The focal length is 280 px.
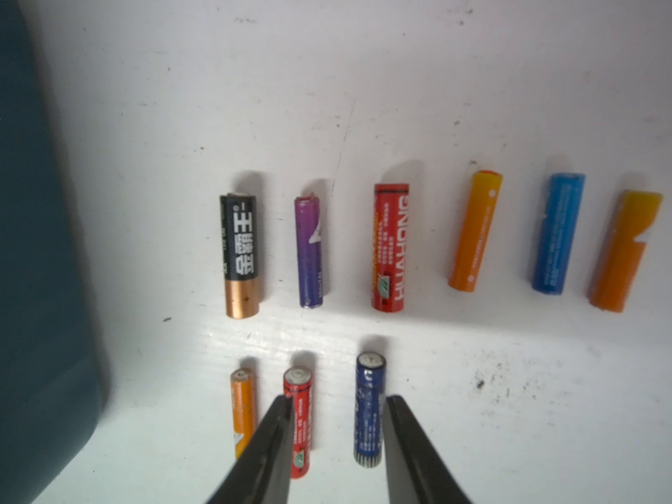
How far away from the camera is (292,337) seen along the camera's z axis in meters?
0.130

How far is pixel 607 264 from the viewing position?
110 mm

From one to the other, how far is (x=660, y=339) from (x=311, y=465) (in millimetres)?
163

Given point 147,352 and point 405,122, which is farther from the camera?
point 147,352

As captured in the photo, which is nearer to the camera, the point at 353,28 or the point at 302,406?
the point at 353,28

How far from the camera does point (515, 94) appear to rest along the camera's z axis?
0.104 m

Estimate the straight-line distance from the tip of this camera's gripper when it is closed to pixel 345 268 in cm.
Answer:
5.1

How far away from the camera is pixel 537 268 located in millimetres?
112

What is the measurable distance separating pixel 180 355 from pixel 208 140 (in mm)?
95

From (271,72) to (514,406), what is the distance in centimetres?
16.8

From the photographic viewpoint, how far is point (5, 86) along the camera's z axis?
100 millimetres

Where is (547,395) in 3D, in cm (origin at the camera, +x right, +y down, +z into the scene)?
(9.4, 6.0, 12.7)

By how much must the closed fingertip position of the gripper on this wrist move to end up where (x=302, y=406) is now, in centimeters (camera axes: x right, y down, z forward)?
(-1.4, 1.3, 2.9)

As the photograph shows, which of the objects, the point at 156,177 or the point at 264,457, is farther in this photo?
the point at 156,177

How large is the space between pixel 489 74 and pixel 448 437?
14.5cm

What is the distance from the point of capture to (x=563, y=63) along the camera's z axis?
101 millimetres

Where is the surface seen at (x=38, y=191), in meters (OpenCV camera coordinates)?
(-0.119, -0.022, 0.111)

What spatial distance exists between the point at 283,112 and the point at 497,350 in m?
0.129

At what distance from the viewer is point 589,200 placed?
109 mm

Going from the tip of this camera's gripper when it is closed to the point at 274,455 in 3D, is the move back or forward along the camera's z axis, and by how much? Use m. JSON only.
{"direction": "back", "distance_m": 0.022}

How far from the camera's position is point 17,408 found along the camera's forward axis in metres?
0.101

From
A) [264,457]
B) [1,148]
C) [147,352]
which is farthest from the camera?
[147,352]

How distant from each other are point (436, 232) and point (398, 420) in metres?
0.067

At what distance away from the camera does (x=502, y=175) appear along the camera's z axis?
0.359ft

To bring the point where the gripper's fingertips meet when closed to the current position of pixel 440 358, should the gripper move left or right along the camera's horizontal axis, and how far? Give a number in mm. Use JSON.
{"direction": "right", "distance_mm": 48}

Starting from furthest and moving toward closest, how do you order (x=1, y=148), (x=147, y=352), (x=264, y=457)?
(x=147, y=352) → (x=1, y=148) → (x=264, y=457)

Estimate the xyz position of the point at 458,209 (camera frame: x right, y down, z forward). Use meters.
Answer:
(0.048, -0.016, 0.113)
